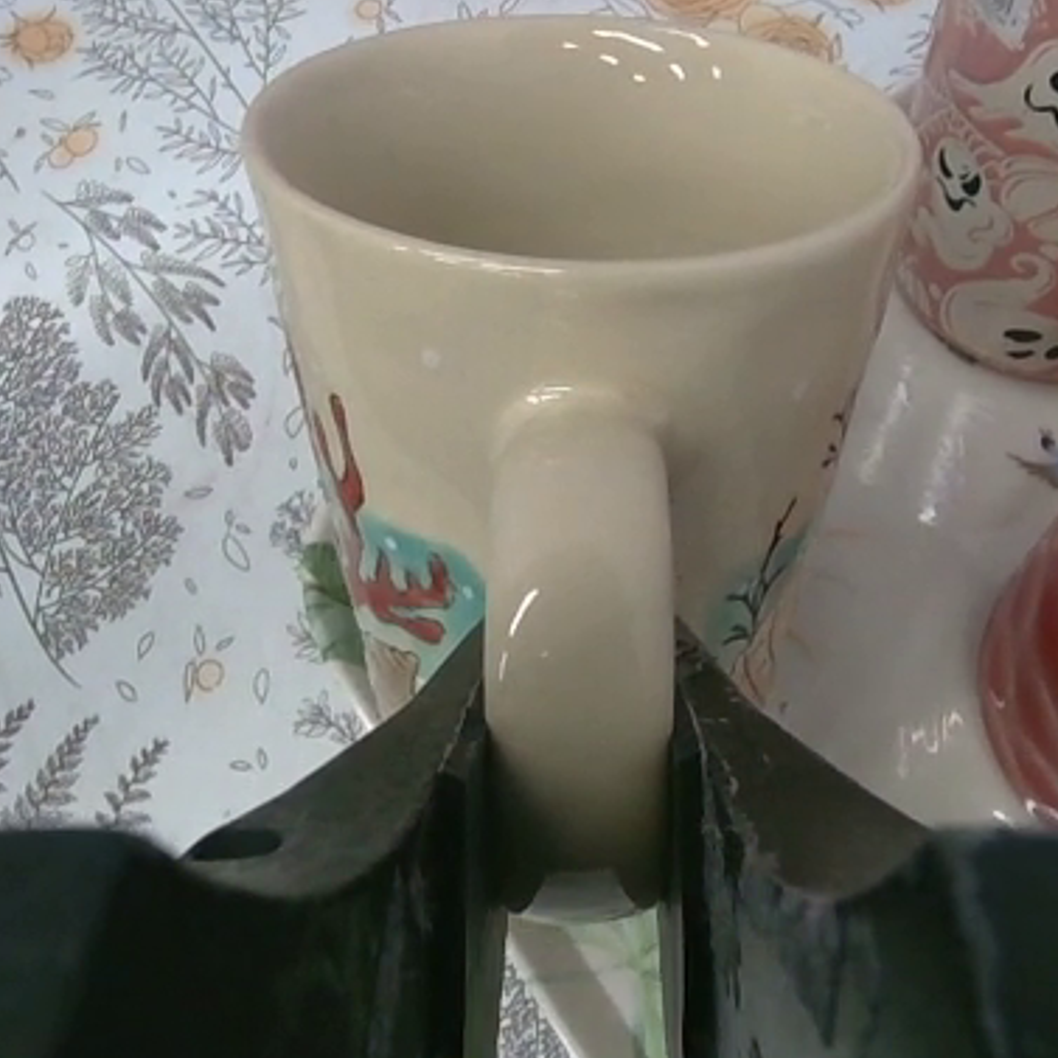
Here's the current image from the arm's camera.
To grab the leaf-print tray at (961, 464), should the gripper move toward the right or left side of the image?
right
With focus locked on the cream mug, does the handle sit behind the focus or in front of the focus?
in front of the focus
